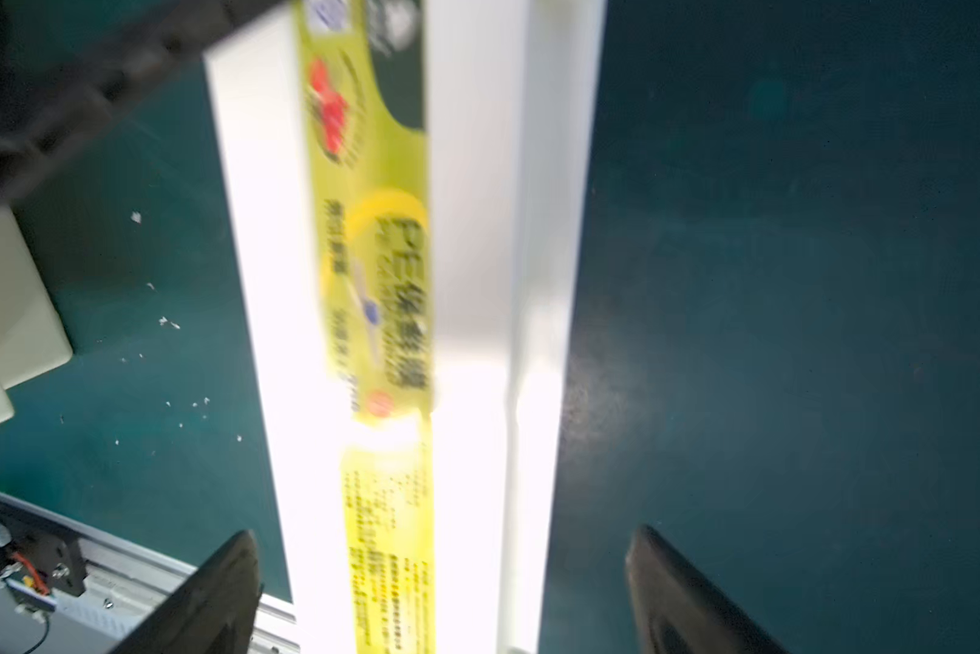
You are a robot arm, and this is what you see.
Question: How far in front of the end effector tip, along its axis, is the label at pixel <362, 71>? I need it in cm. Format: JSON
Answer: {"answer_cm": 5.3}

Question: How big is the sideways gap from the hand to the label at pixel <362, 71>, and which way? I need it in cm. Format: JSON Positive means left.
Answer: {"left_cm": 1.8}

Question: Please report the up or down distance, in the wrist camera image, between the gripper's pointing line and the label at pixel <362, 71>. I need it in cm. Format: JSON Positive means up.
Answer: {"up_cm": 9.7}

